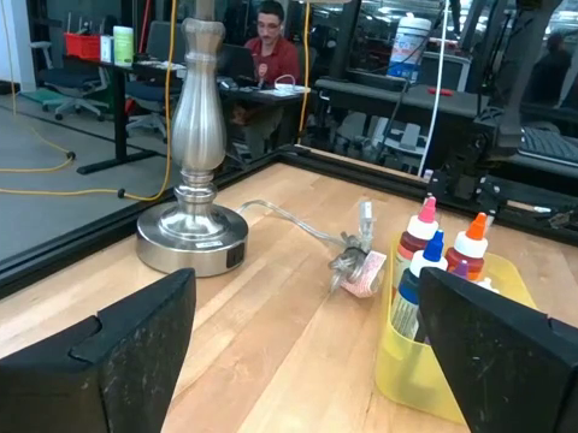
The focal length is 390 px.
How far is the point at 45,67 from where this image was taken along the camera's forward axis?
11.690 feet

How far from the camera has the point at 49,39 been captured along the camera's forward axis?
346.8cm

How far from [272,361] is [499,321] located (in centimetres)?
26.3

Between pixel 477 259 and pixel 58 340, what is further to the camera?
pixel 477 259

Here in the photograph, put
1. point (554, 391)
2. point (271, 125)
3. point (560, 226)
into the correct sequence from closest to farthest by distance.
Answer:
point (554, 391)
point (560, 226)
point (271, 125)

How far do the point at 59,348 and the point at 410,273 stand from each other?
29.5 cm

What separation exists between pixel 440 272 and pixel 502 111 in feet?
2.121

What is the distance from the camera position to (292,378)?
0.989 feet

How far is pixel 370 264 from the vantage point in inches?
16.15

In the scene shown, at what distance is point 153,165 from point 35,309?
2509mm

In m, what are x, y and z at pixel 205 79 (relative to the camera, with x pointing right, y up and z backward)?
(-0.080, 0.130, -0.368)

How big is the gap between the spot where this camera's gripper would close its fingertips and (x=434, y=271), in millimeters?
33

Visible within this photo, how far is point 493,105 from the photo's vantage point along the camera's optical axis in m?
0.653

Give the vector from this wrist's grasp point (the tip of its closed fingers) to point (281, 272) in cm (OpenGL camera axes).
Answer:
(-1.5, -4.3, -32.7)

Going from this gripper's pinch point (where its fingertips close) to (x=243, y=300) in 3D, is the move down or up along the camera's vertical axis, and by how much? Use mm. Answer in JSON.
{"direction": "down", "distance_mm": 62}

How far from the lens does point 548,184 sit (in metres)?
0.867

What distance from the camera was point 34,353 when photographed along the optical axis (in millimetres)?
59

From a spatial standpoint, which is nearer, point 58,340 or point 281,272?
point 58,340

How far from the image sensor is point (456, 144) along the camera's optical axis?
0.680m

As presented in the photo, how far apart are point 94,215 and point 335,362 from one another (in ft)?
6.270

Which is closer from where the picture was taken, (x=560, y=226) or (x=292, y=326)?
(x=292, y=326)

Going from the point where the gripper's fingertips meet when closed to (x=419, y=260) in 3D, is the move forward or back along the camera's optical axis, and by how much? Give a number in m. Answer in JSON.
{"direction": "forward", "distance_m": 0.212}

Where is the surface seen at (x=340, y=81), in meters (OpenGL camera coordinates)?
(0.145, 0.387, -1.122)

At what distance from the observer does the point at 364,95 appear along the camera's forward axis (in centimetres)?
107.3

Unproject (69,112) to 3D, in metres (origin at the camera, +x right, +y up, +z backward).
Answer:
(-1.994, 0.944, -3.443)

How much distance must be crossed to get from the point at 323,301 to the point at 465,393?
0.319 meters

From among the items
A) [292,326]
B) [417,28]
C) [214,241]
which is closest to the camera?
[292,326]
